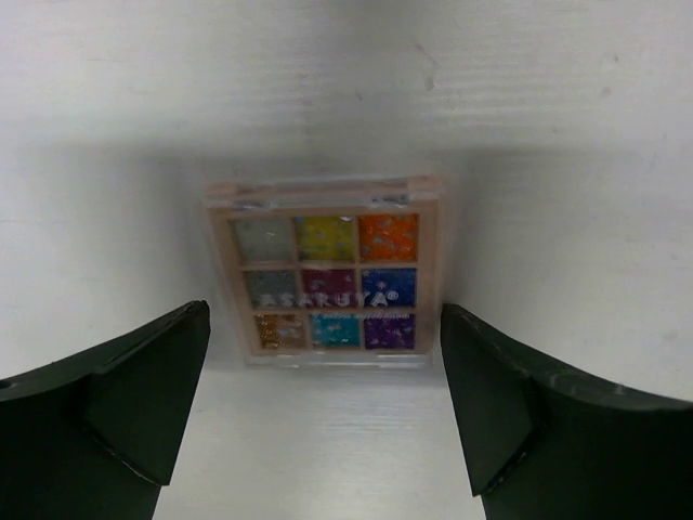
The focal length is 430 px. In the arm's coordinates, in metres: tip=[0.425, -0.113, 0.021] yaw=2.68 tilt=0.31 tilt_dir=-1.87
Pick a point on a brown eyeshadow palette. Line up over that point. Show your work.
Brown eyeshadow palette: pixel (330, 278)
Going straight down, the gripper lands at: (323, 311)
Offset right in the picture ≈ 0.003 m
Offset up in the picture ≈ 0.016 m
Picture right, in the arm's axes = (cos(yaw), sin(yaw)) = (cos(2.68), sin(2.68)) = (-0.895, 0.445)
Picture up, in the arm's axes = (-sin(yaw), cos(yaw)) = (-0.445, -0.895)
Move = offset right × picture right + offset up × picture up = 0.003 × (-0.895, 0.445) + 0.016 × (-0.445, -0.895) = (-0.010, -0.013) m
New position = tip + move = (0.425, -0.113) + (-0.010, -0.013) = (0.415, -0.126) m
Distance to move = √((-0.010)² + (-0.013)²) = 0.016 m
Lined up to begin with (within 0.02 m)? 0.016 < 0.02, so yes
